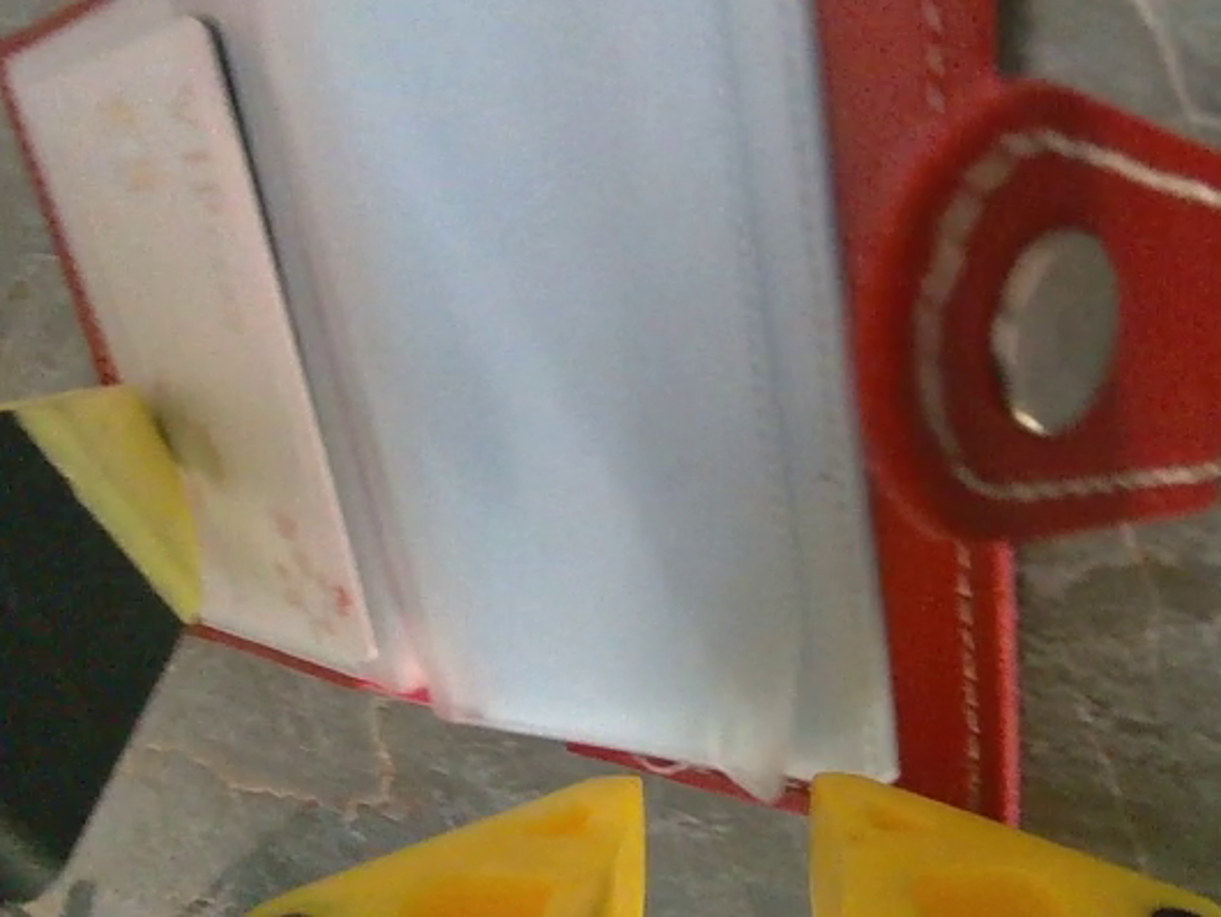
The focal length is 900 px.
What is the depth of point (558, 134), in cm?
8.6
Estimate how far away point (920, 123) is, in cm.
7.2
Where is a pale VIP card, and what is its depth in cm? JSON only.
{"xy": [132, 127], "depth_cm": 11.9}
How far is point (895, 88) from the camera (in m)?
0.07
